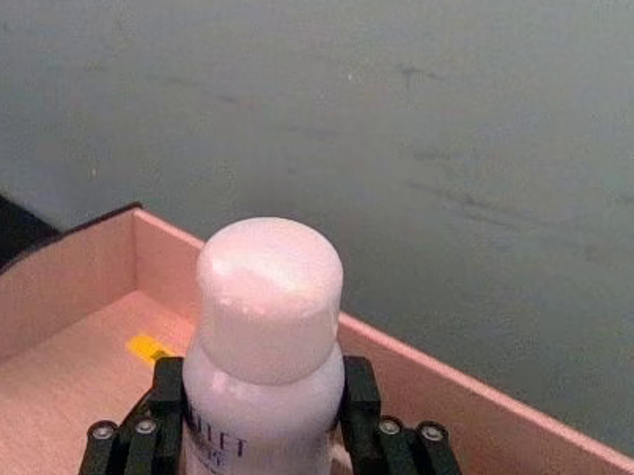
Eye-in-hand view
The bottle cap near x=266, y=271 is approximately 3.0 centimetres in width.
